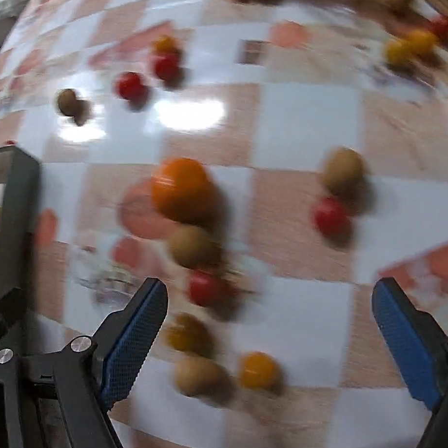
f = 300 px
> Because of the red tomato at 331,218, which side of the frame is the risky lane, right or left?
Right.
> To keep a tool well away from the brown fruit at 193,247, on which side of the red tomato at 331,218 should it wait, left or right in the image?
Right.
